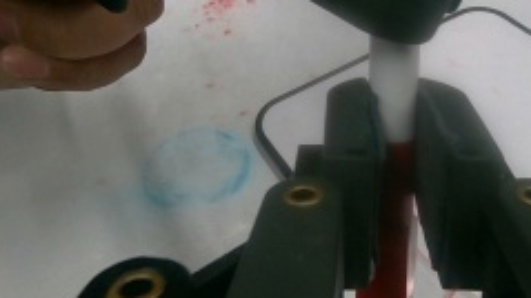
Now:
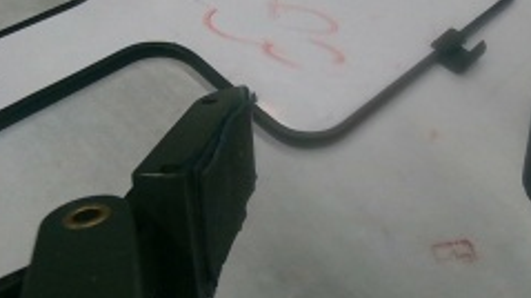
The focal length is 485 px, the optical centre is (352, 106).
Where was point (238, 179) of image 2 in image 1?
on the gripper
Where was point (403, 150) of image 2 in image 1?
out of view
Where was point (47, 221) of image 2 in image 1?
on the gripper
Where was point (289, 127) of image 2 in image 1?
out of view
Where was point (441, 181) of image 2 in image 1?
out of view
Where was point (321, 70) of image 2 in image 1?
out of view
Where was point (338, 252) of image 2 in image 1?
out of view
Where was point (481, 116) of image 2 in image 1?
out of view
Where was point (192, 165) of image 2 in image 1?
on the gripper
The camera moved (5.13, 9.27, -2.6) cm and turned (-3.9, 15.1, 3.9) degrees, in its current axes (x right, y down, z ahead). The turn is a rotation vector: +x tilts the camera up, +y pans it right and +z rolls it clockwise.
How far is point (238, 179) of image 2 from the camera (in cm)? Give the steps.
In image 1: it moves with the camera, so can't triangulate
Depth ≈ 9.0 cm
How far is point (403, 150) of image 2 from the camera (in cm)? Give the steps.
In image 1: out of view, so can't triangulate
Depth ≈ 17.7 cm
